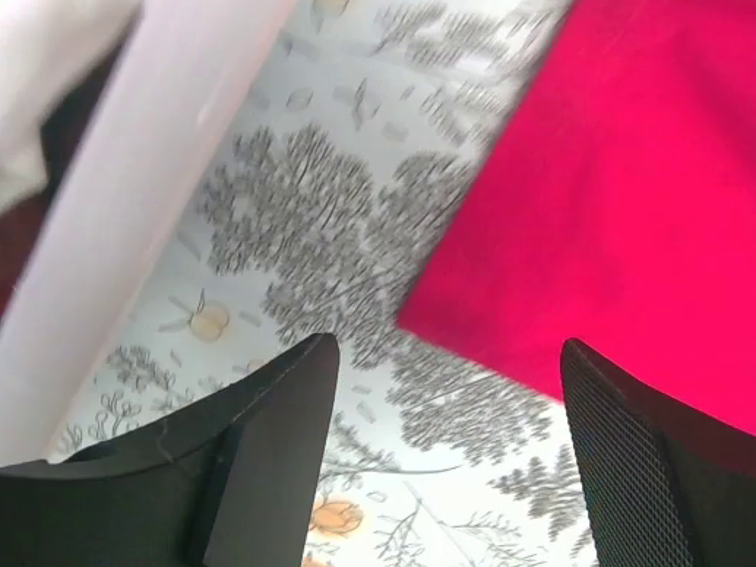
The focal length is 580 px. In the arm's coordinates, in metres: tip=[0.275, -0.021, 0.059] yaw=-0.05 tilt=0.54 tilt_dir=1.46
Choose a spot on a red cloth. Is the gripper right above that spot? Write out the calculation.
Red cloth: pixel (699, 199)
Going straight down, the gripper lands at: (441, 293)
Offset right in the image: about 0.079 m
Offset up in the image: about 0.032 m
Image right, in the arm's axes = (cos(yaw), sin(yaw)) = (cos(-0.05), sin(-0.05)) = (0.999, -0.050)
Image up, in the arm's axes = (-sin(yaw), cos(yaw)) = (0.050, 0.999)
Move = offset right * image right + offset up * image up = 0.079 * (0.999, -0.050) + 0.032 * (0.050, 0.999) = (0.081, 0.028) m
New position = tip + move = (0.275, -0.021) + (0.081, 0.028) = (0.356, 0.007) m
Distance to move = sqrt(0.081^2 + 0.028^2) = 0.086 m
Lined up (within 0.02 m)? 0.086 >= 0.02, so no
